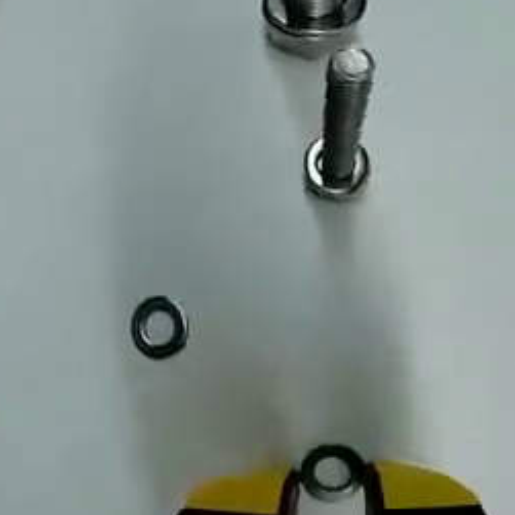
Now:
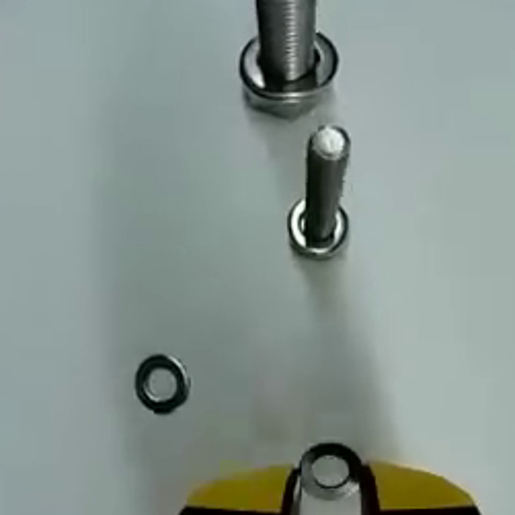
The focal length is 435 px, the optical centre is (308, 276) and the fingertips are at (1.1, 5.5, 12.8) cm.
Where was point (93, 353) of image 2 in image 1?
[93, 302]
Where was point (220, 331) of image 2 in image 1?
[225, 274]
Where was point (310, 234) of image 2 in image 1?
[328, 174]
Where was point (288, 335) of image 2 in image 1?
[297, 280]
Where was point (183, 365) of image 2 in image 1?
[182, 307]
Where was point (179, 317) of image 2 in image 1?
[183, 261]
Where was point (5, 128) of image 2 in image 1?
[19, 72]
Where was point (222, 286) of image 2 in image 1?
[230, 227]
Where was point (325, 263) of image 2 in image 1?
[342, 205]
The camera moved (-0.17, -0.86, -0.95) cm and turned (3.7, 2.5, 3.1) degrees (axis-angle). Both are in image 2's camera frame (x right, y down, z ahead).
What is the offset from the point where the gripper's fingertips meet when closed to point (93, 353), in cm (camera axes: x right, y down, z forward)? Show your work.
Match in image 1: (93, 302)
Lens distortion: too large to triangulate
Depth ≈ 13.8 cm
Right of the camera ≈ -7.6 cm
Down from the camera ≈ 2.7 cm
Offset = (right, down, depth) − fingertips = (-7.6, 2.7, 13.8) − (1.1, 5.5, 12.8) = (-8.7, -2.8, 1.0) cm
Would closing now pinch that exact spot? no
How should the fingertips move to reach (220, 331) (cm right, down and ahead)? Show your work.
Match in image 1: (225, 274)
Lens distortion: small
Without the rotation = (225, 274) rotated by (-3.7, -2.5, -3.1) degrees = (206, 307)
Shift in y = 307 − 331 = -24 px
Pixels from centre = 307 − 276 = 31 px
Depth = (focal length × move down − pixels from centre × move ahead) ÷ shift = (435 × (-0.86) − 31 × (-0.95)) ÷ (-24) = (-374.1 − (-29.45)) ÷ (-24) = -344.65 ÷ (-24) = 14.4 cm
Right of the camera = (x − centre x) × depth ÷ focal length = (220 − 308) × 14.4 ÷ 435 = -2.9 cm
Down from the camera = (y − centre y) × depth ÷ focal length = (331 − 276) × 14.4 ÷ 435 = 1.8 cm
Offset = (right, down, depth) − fingertips = (-2.9, 1.8, 14.4) − (1.1, 5.5, 12.8) = (-4.0, -3.7, 1.6) cm
Would closing now pinch that exact spot? no
